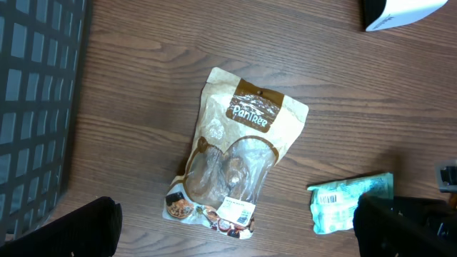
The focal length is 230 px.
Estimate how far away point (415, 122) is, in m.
0.374
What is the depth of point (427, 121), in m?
0.375
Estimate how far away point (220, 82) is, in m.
0.336
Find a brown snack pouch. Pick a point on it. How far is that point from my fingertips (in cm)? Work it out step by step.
Where the fingertips would meet: at (227, 211), depth ~ 9.5 cm
Brown snack pouch: at (251, 118), depth ~ 33.3 cm
Forward = object depth - fingertip depth = 33.3 - 9.5 = 23.8 cm
Right of the fingertips ~ 3.3 cm
Down from the fingertips ~ -4.9 cm
Distance = sqrt(forward**2 + right**2 + down**2) = sqrt(23.8**2 + 3.3**2 + (-4.9)**2) = 24.5 cm
